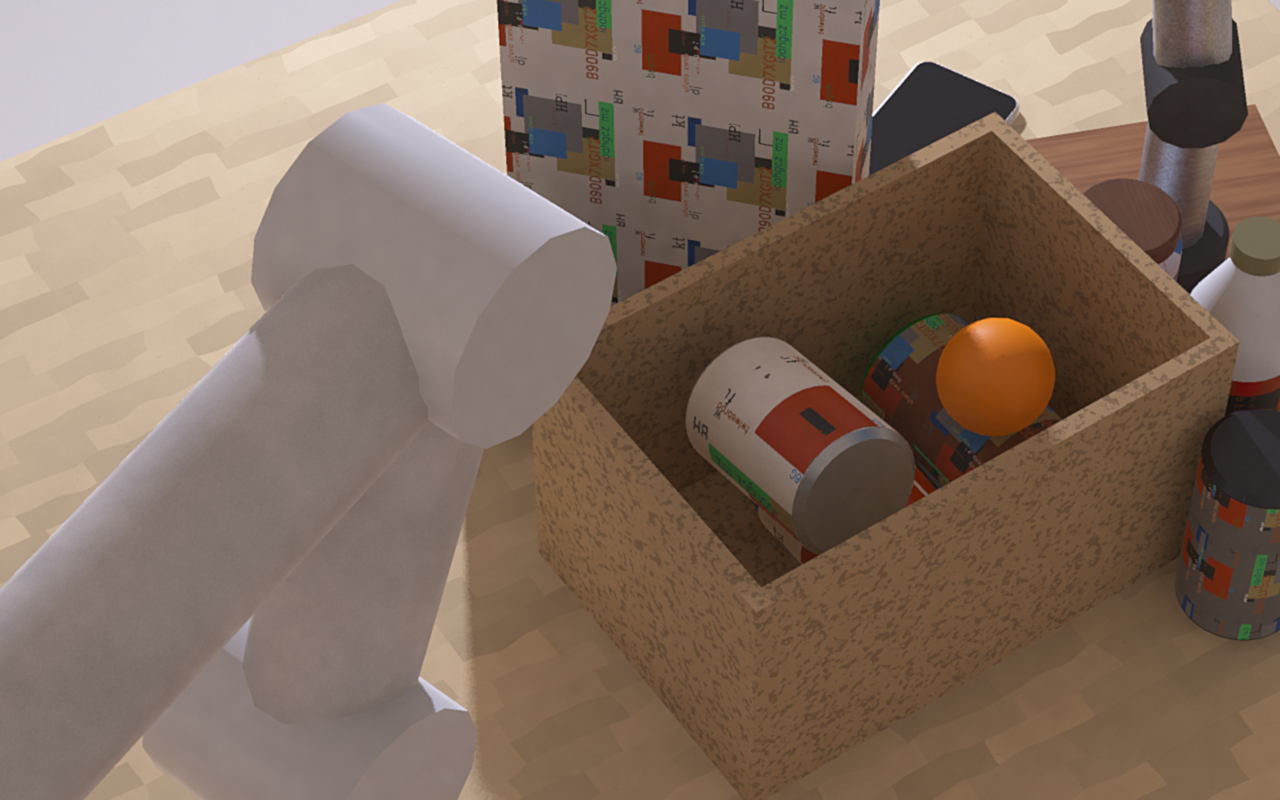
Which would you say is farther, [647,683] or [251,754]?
[647,683]

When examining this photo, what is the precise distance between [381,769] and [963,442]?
0.454 metres

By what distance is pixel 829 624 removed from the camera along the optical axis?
1.556 meters

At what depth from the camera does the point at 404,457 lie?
131.5 centimetres

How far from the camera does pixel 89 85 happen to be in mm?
3207

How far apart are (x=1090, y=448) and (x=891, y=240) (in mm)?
193

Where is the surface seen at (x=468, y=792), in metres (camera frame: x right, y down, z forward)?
(-0.089, 0.203, 1.644)

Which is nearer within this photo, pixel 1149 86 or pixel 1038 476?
pixel 1038 476

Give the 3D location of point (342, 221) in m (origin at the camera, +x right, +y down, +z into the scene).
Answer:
(-0.119, -0.072, 1.278)

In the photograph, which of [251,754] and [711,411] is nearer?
[251,754]

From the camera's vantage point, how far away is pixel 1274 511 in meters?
1.611

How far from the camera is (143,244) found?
6.218 ft

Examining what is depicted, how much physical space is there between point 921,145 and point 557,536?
0.386 meters

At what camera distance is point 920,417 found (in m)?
1.725

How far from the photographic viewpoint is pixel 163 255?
74.38 inches

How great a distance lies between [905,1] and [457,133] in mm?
304

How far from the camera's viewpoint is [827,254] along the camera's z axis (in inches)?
66.80

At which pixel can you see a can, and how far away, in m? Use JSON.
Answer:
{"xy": [798, 443], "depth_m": 1.584}
